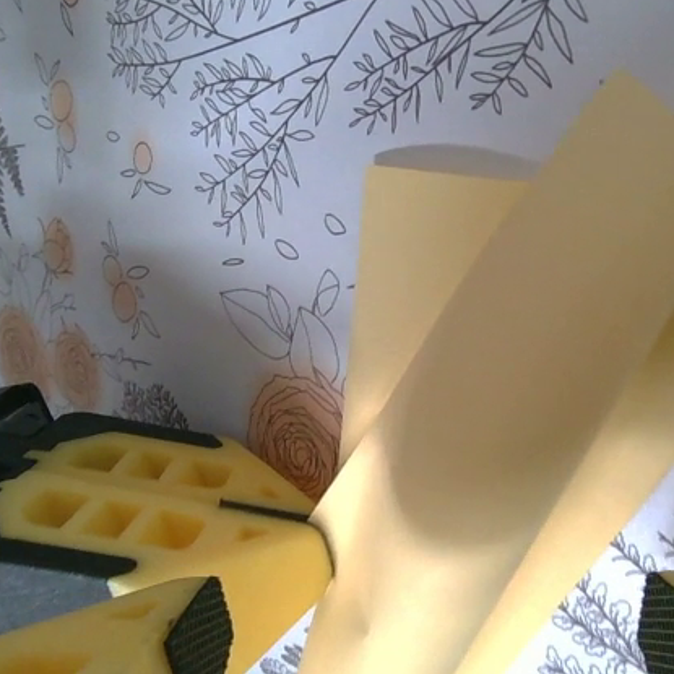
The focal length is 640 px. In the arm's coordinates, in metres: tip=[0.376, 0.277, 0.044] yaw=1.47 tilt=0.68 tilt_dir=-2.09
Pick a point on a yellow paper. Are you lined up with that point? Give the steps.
Yellow paper: pixel (436, 507)
Going straight down, the gripper lands at: (495, 557)
Gap right in the image ≈ -0.012 m
Gap up in the image ≈ 0.007 m
Image right, in the arm's axes = (cos(yaw), sin(yaw)) = (cos(1.47), sin(1.47)) = (0.101, 0.995)
Image up, in the arm's axes = (-sin(yaw), cos(yaw)) = (-0.995, 0.101)
Move = gap right × image right + gap up × image up = -0.012 × (0.101, 0.995) + 0.007 × (-0.995, 0.101) = (-0.008, -0.011) m
Target = tip + move = (0.376, 0.277) + (-0.008, -0.011) = (0.368, 0.266) m
Distance to move = √((-0.008)² + (-0.011)²) = 0.014 m
Lined up (within 0.02 m)? 0.014 < 0.02, so yes
